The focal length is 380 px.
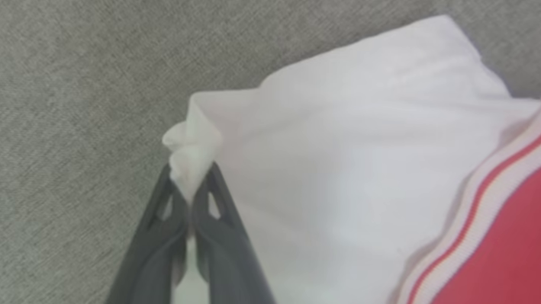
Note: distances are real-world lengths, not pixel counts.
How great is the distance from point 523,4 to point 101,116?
157 mm

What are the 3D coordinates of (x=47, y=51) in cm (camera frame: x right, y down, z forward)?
(-7.9, -3.6, 12.2)

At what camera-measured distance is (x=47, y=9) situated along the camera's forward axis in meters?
0.121

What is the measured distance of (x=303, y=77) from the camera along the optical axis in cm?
13.5

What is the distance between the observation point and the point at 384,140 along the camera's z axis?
14.2 cm

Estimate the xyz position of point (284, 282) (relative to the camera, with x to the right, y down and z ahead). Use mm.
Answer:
(5, 50, 146)

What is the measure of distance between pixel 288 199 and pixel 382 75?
0.056 metres

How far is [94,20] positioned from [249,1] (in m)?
0.055

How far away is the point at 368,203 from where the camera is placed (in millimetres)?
146

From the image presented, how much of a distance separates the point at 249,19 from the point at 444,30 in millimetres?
68

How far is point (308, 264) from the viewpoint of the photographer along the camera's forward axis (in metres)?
0.146

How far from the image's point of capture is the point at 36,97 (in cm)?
12.2

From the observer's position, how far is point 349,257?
0.484 feet

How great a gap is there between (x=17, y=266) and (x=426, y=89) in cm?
16.5

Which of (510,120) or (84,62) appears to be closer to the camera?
(84,62)

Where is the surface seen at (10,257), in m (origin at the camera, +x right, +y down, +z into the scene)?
(-0.098, 0.041, 0.127)

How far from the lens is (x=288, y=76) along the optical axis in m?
0.134

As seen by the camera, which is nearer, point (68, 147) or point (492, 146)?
point (68, 147)

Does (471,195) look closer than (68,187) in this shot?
No

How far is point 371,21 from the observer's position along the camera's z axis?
136 mm

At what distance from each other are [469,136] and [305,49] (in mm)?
69
